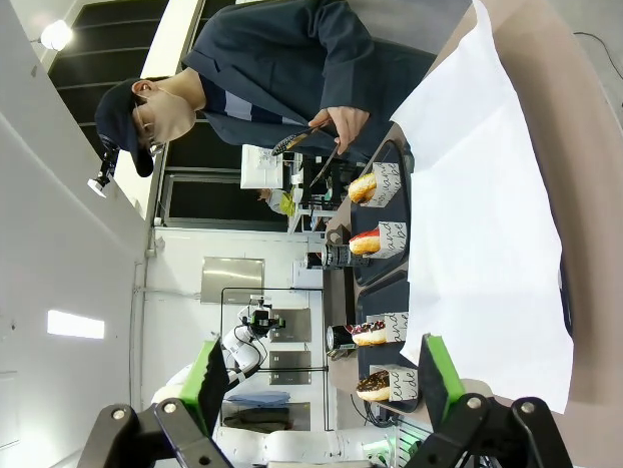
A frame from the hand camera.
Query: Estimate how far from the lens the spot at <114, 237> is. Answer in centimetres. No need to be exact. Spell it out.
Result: Two hundred ninety-three centimetres.
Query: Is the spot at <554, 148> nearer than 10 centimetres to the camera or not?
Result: No.
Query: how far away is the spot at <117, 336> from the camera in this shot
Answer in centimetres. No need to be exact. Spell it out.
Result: Two hundred ninety centimetres.
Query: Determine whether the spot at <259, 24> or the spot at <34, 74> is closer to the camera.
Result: The spot at <259, 24>.
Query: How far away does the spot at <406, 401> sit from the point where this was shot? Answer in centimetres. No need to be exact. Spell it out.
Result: Sixty centimetres.
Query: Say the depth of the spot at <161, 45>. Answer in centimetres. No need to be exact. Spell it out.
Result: Three hundred forty-eight centimetres.
